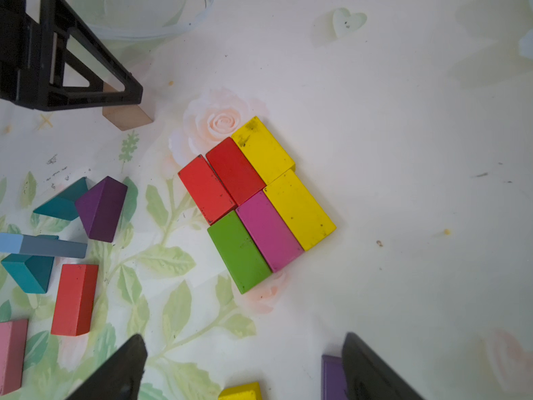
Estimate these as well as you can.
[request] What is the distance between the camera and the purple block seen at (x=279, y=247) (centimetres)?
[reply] approximately 18.4 cm
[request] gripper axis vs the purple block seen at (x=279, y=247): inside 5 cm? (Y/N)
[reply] Y
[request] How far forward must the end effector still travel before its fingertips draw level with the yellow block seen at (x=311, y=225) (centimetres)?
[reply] approximately 9.7 cm
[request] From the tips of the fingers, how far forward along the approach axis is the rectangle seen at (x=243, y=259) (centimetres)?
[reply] approximately 9.0 cm
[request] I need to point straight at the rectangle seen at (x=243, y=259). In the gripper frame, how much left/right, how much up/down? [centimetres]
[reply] 0.1 cm to the left, 2.8 cm down
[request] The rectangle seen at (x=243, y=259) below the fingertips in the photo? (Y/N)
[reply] N
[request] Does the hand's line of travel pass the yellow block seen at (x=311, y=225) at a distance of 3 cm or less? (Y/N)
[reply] N
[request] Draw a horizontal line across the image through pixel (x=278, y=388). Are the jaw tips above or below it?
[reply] above
